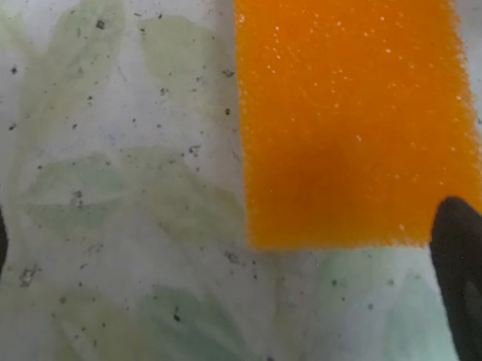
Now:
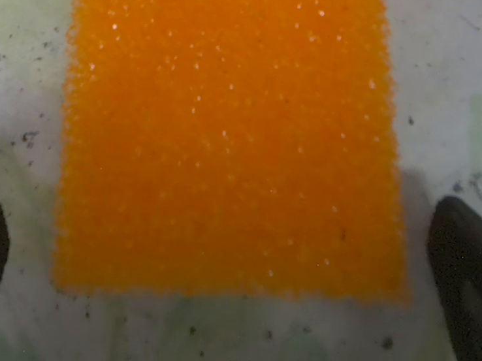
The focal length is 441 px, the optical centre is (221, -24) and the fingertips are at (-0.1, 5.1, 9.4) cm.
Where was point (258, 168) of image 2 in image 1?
[384, 159]
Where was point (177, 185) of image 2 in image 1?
[329, 174]
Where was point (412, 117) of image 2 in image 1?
[480, 118]
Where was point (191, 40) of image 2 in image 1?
[325, 72]
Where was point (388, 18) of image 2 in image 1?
[464, 49]
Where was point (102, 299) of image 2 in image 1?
[264, 264]
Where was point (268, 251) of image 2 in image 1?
[397, 217]
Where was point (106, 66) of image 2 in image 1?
[266, 94]
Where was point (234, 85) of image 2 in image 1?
[360, 102]
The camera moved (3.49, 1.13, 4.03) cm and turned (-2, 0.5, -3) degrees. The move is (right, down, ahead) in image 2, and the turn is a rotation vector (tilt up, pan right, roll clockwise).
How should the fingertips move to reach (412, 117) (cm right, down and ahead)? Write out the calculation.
Match in image 1: (480, 118)
Lens distortion: small
With the camera's turn undone = (480, 118) rotated by (2, -0.5, 3) degrees = (465, 114)
Parallax in x = 465 - 412 = 53 px
Pixels from centre = 465 - 221 = 244 px
Depth = (focal length * move right - pixels from centre * move ahead) / parallax = (441 * 3.49 - 244 * 4.03) / 53 = (1539.09 - 983.32) / 53 = 555.77 / 53 = 10.5 cm
Right of the camera ~ 4.6 cm
Down from the camera ~ 3.1 cm
Offset = (right, down, depth) - fingertips = (4.6, 3.1, 10.5) - (-0.1, 5.1, 9.4) = (4.7, -2.0, 1.1) cm
If I closed now, would that point be between the fingertips? no
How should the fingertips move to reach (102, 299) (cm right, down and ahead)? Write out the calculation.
Match in image 1: (264, 264)
Lens distortion: small
With the camera's turn undone = (264, 264) rotated by (2, -0.5, 3) degrees = (245, 244)
Parallax in x = 245 - 102 = 143 px
Pixels from centre = 245 - 221 = 24 px
Depth = (focal length * move right - pixels from centre * move ahead) / parallax = (441 * 3.49 - 24 * 4.03) / 143 = (1539.09 - 96.72) / 143 = 1442.37 / 143 = 10.1 cm
Right of the camera ~ -2.7 cm
Down from the camera ~ 6.9 cm
Offset = (right, down, depth) - fingertips = (-2.7, 6.9, 10.1) - (-0.1, 5.1, 9.4) = (-2.6, 1.8, 0.7) cm
If I closed now, would that point be between the fingertips? no
